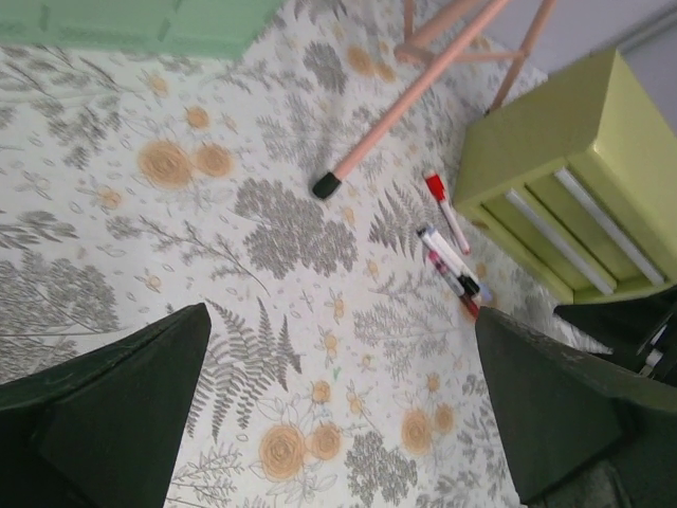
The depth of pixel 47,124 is 0.311 metres.
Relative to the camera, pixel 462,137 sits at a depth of 0.631 metres.
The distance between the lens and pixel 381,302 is 0.451 metres.
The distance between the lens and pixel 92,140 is 0.326 metres.
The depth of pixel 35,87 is 0.312 metres.
